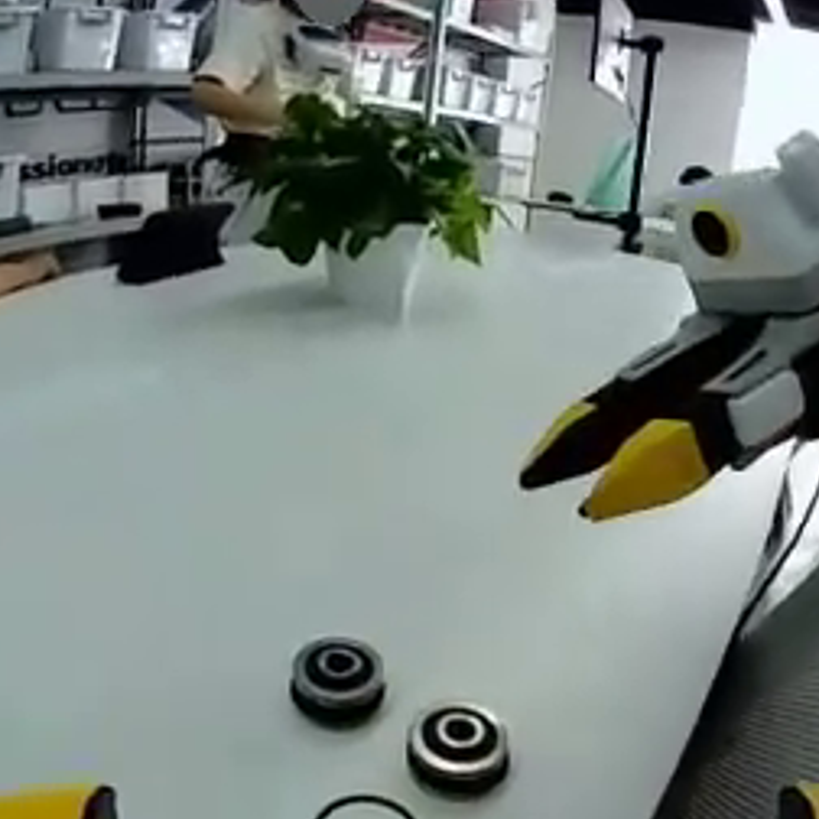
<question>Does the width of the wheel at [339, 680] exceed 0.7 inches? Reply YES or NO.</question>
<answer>YES</answer>
